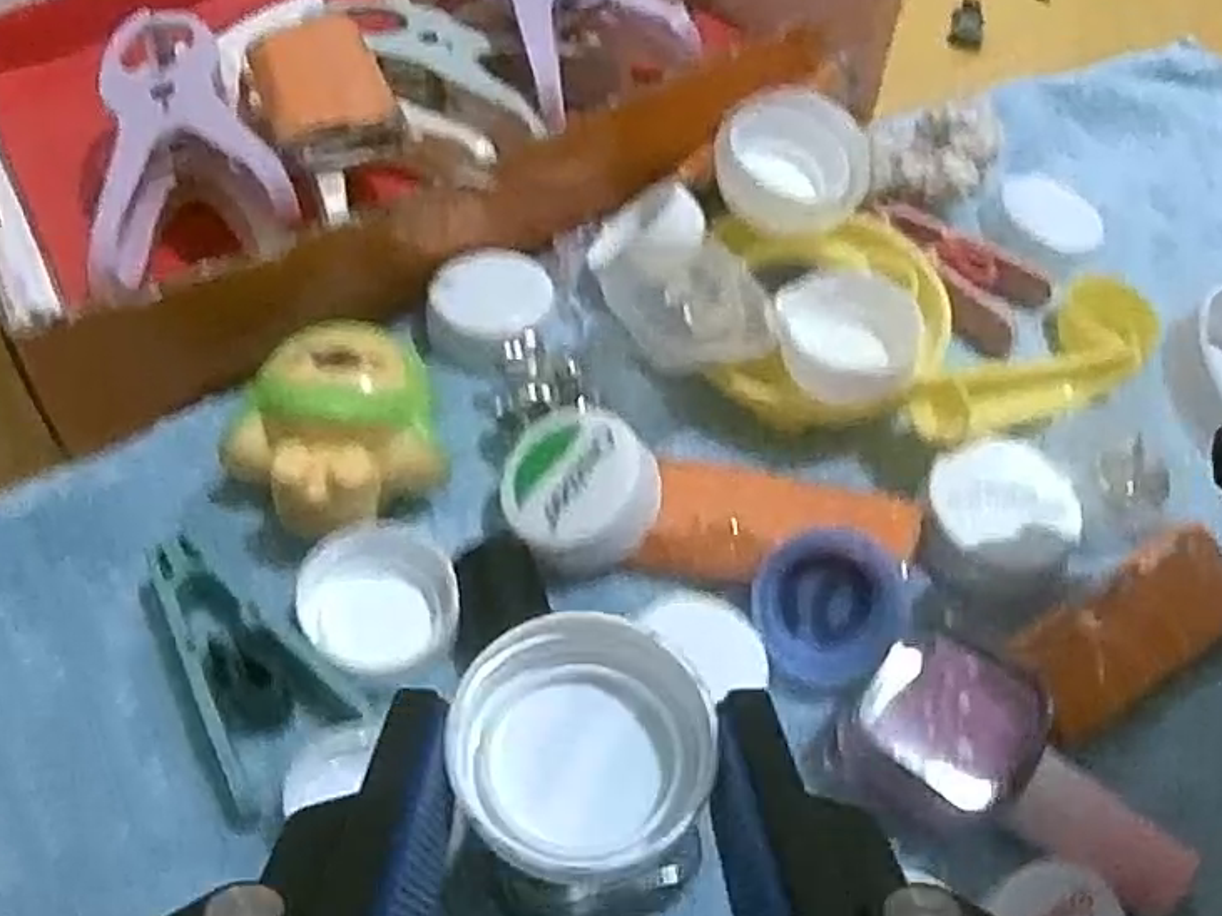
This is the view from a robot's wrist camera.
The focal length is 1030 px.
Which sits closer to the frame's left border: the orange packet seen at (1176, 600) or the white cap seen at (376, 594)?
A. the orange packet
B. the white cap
B

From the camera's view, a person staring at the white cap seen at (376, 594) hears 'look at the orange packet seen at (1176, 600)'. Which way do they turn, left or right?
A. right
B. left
A

